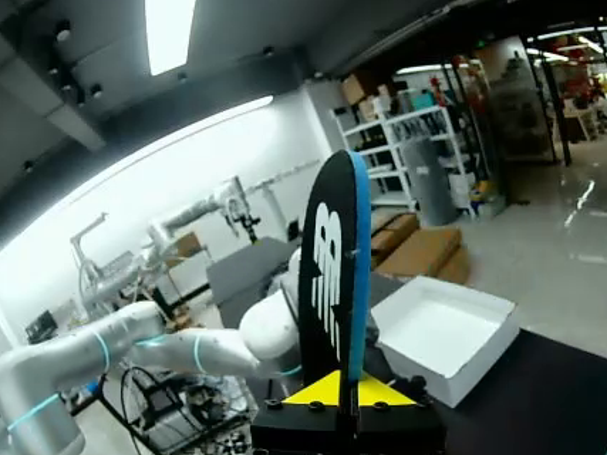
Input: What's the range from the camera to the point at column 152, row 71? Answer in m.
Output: 1.88 m
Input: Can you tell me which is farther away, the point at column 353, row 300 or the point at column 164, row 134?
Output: the point at column 164, row 134
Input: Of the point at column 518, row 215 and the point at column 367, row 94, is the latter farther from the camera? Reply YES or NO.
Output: YES
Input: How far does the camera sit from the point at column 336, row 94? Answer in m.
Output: 5.22 m
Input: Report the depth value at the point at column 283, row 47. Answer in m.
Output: 4.74 m
